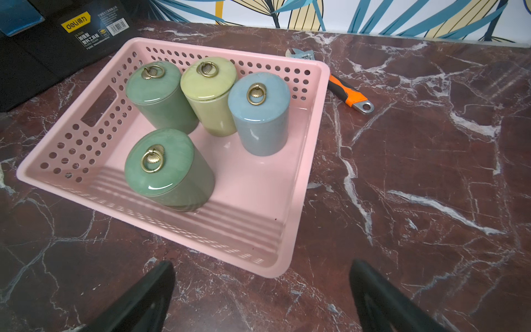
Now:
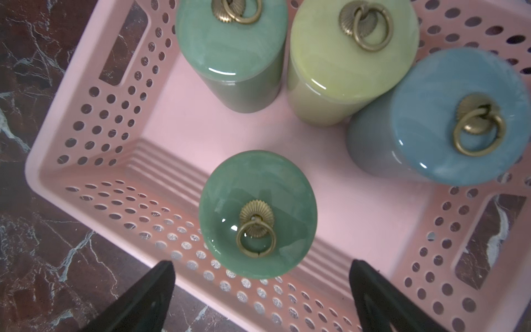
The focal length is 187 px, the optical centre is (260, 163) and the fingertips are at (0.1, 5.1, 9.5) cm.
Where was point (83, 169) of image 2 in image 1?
[56, 177]
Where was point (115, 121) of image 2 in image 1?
[86, 149]
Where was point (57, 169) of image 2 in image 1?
[39, 171]
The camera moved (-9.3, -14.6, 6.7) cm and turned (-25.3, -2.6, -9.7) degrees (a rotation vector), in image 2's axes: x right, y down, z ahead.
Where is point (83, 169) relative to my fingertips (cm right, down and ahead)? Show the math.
In image 1: (56, 177)
Lens distortion: small
Without the rotation = (56, 177) rotated by (25.3, 2.6, 9.7) degrees = (61, 55)
Parallax in y = 55 - 169 = -114 px
Pixels from centre = 55 - 163 = -108 px
Depth = (focal length * move down - pixels from centre * move ahead) / parallax = (187 * (-14.6) - (-108) * 6.7) / (-114) = (-2730.2 - (-723.6)) / (-114) = -2006.6 / (-114) = 17.6 cm
Right of the camera = (x - centre x) * depth / focal length = (83 - 260) * 17.6 / 187 = -16.7 cm
Down from the camera = (y - centre y) * depth / focal length = (169 - 163) * 17.6 / 187 = 0.6 cm
Offset = (right, down, depth) - fingertips = (-16.7, 0.6, 17.6) - (0.1, 5.1, 9.5) = (-16.8, -4.5, 8.1) cm
Between the fingers? no
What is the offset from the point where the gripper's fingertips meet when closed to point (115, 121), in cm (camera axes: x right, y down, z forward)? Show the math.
In image 1: (86, 149)
Lens distortion: small
Without the rotation = (86, 149) rotated by (25.3, 2.6, 9.7) degrees = (84, 25)
Parallax in y = 25 - 121 = -96 px
Pixels from centre = 25 - 163 = -138 px
Depth = (focal length * move down - pixels from centre * move ahead) / parallax = (187 * (-14.6) - (-138) * 6.7) / (-96) = (-2730.2 - (-924.6)) / (-96) = -1805.6 / (-96) = 18.8 cm
Right of the camera ≈ -14.6 cm
Down from the camera ≈ -3.9 cm
Offset = (right, down, depth) - fingertips = (-14.6, -3.9, 18.8) - (0.1, 5.1, 9.5) = (-14.7, -9.0, 9.3) cm
Between the fingers? no
